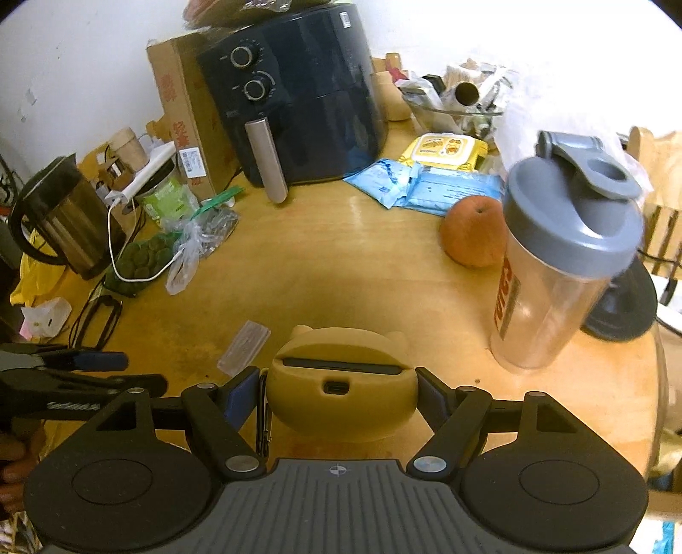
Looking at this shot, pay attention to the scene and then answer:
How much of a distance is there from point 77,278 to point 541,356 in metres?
0.880

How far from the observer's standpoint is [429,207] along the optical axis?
39.1 centimetres

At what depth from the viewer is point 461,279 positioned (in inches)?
12.96

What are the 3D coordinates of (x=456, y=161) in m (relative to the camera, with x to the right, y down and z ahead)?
(0.167, -0.191, 0.402)

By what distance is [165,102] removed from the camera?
39.3 cm

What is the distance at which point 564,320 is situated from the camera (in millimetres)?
174

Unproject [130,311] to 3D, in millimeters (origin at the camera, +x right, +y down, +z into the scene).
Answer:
(-337, 25, 440)

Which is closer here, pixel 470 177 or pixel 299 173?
pixel 470 177

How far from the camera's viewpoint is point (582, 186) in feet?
0.358

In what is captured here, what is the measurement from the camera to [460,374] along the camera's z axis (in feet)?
0.879

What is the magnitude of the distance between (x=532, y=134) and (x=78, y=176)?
0.767 meters

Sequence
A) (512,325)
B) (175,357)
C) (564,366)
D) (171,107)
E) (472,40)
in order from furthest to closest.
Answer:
(472,40)
(171,107)
(175,357)
(564,366)
(512,325)

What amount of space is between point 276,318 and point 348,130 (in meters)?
0.296

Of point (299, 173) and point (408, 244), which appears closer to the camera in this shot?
point (408, 244)

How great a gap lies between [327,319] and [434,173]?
0.780 feet

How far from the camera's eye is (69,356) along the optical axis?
203 mm

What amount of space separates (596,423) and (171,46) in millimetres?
695

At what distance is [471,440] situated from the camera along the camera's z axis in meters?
0.066

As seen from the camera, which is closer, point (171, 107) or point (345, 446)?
point (345, 446)

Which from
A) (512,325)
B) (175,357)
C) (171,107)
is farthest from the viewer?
(171,107)

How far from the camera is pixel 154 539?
0.102 feet

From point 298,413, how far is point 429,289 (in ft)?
0.832

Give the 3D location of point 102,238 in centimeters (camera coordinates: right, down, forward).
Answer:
(-50.6, -12.4, 54.4)
